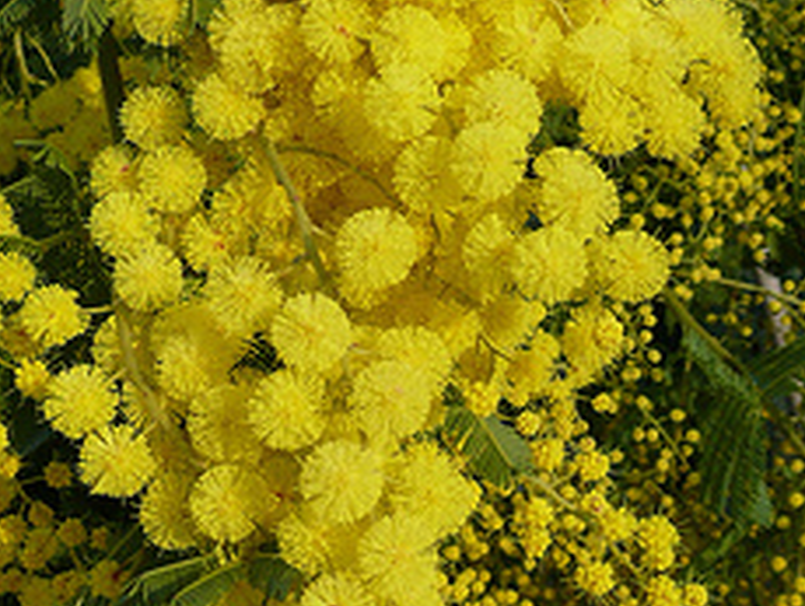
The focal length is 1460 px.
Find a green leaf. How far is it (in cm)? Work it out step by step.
Position in the image: (729, 432)
Opposite edges: (680, 303), (750, 523)
Apparent size = √((750 − 680)² + (523 − 303)²) = 231 px
Real size ≈ 3.2 cm
Distance from the camera = focal length × real size ÷ apparent size = 1460 × 3.2 ÷ 231 = 20.2 cm
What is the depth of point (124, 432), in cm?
14.4
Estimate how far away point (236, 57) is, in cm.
13.2
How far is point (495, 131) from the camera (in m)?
0.124
